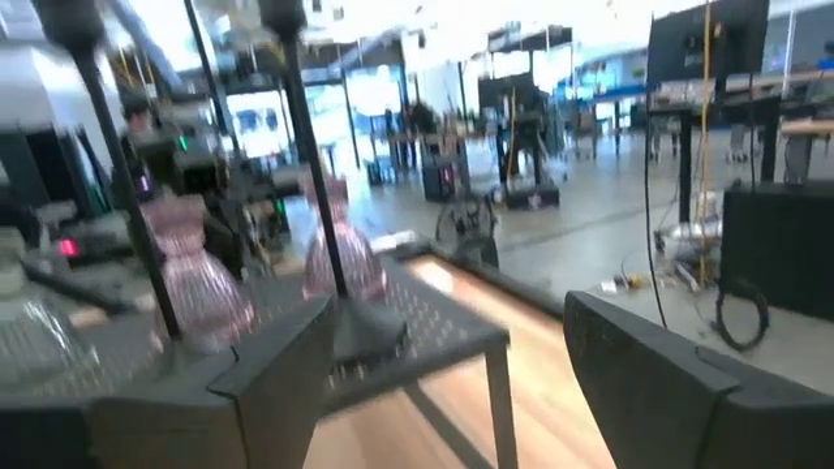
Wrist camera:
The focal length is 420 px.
> State the gripper-frame displacement from the fingertips to the black holder @ (x=372, y=325). Don't use digits.
Left by three centimetres / down by eight centimetres / forward by twelve centimetres.
